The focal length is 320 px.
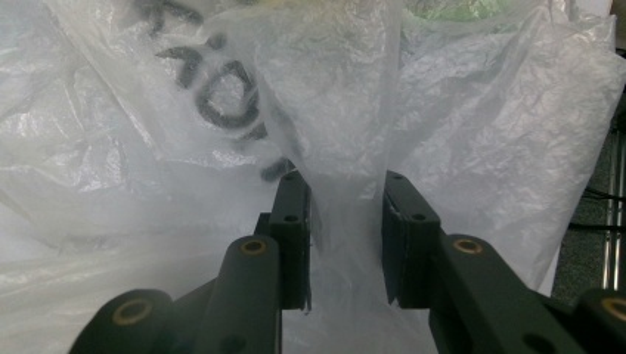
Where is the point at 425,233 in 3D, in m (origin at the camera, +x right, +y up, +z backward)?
(0.026, -0.013, -0.073)

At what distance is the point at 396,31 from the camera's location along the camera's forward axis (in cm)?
15.0

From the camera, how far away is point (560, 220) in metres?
0.140

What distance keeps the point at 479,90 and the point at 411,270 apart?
12.5 centimetres

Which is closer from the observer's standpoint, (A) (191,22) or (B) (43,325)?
(B) (43,325)

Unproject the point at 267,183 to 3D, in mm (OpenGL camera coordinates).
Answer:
(-19, -3, -134)

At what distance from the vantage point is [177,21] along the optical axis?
0.491 ft

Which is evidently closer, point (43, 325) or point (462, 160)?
point (43, 325)

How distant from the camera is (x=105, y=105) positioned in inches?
5.35

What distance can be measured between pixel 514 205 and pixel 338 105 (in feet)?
0.300

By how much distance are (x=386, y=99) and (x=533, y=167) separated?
81mm

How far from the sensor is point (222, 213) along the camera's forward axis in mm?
134

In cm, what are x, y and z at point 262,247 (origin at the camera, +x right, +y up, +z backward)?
(-1.1, -1.6, -7.1)

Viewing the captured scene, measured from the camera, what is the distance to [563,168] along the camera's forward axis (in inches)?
5.90

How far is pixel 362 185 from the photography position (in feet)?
0.322

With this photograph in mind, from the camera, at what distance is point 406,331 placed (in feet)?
0.353

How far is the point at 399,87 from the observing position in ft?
0.503

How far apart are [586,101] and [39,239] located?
25.8 cm

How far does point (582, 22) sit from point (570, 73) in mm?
33

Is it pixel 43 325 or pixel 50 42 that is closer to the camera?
pixel 43 325

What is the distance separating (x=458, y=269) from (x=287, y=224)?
1.47 inches
